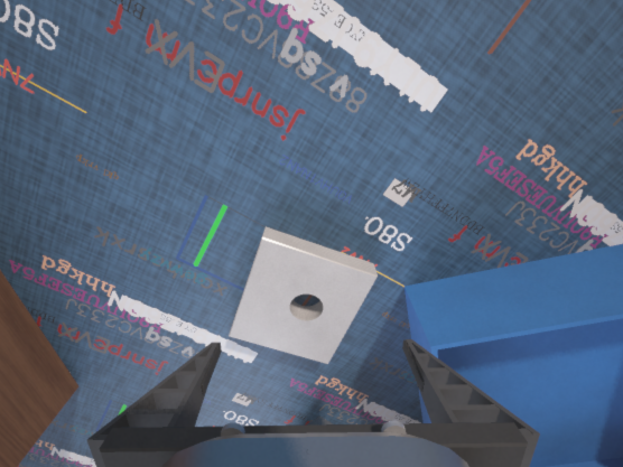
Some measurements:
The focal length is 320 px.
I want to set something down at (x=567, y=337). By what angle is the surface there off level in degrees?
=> 0 deg.
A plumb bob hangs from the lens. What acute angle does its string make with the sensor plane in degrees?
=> 65 deg.
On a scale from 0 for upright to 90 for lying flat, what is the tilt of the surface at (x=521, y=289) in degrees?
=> 0 deg.
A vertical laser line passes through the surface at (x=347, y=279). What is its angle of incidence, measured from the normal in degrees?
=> 0 deg.
